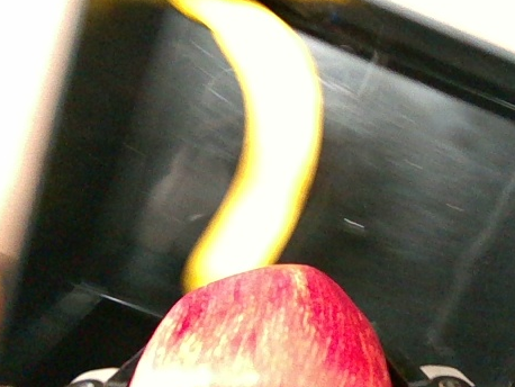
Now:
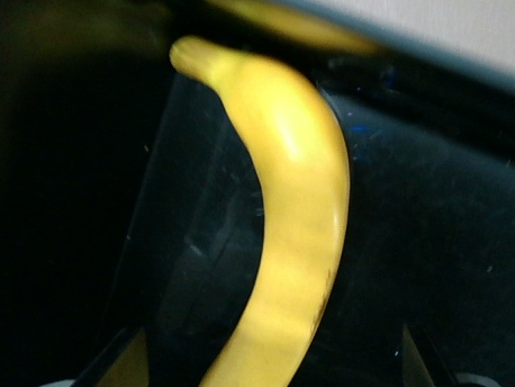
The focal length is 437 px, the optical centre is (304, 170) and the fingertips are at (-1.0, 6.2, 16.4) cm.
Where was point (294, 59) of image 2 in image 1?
[269, 2]
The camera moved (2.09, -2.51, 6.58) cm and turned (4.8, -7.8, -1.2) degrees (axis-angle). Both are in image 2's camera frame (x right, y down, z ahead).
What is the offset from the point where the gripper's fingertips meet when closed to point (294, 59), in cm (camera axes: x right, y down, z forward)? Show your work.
Same point in image 1: (269, 2)
Lens distortion: small
With the camera's turn undone = (269, 2) rotated by (-4.8, 7.8, 1.2) degrees = (332, 43)
Shift in x = 332 - 294 = 38 px
Pixels from centre = 332 - 304 = 28 px
Depth = (focal length * move right - pixels from centre * move ahead) / shift = (437 * 2.09 - 28 * 6.58) / 38 = (913.33 - 184.24) / 38 = 729.09 / 38 = 19.2 cm
Right of the camera = (x - centre x) * depth / focal length = (294 - 304) * 19.2 / 437 = -0.4 cm
Down from the camera = (y - centre y) * depth / focal length = (59 - 170) * 19.2 / 437 = -4.9 cm
Offset = (right, down, depth) - fingertips = (-0.4, -4.9, 19.2) - (-1.0, 6.2, 16.4) = (0.6, -11.1, 2.8) cm
Is that point where the fingertips would close? no
